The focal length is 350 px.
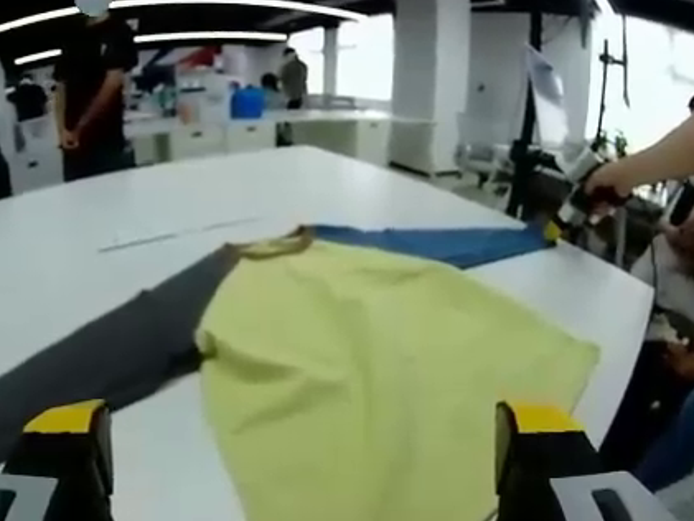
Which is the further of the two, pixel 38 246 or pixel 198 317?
pixel 38 246

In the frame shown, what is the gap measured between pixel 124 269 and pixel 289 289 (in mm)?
229

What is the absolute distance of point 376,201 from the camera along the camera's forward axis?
2.307ft

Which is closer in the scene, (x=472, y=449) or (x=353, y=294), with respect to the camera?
(x=472, y=449)

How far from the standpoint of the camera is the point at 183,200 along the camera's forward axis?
0.648 metres

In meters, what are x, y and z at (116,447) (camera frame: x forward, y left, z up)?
(0.178, 0.155, -0.132)

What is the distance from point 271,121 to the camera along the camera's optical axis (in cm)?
248.9

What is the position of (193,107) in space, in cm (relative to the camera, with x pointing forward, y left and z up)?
(218.7, 107.9, 111.5)

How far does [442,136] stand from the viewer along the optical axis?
4113 millimetres

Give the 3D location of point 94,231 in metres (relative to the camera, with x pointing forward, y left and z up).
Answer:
(0.495, 0.437, 0.052)

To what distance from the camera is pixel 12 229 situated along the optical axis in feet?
1.585

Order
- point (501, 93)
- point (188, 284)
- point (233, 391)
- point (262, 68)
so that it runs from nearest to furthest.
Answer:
point (233, 391) → point (188, 284) → point (501, 93) → point (262, 68)

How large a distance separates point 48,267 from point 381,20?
5552 millimetres

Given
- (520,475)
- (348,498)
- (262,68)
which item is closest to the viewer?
(520,475)

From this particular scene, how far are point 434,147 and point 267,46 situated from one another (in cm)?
375.8

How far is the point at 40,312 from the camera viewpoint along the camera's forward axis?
0.933 ft

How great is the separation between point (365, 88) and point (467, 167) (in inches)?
104.46

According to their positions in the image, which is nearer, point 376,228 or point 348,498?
point 348,498

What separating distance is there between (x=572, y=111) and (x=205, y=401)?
4750 mm

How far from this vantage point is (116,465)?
16.5 cm

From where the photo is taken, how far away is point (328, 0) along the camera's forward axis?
4.291 meters

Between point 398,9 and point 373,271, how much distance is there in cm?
478.4

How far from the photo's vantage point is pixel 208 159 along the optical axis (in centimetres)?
101.8
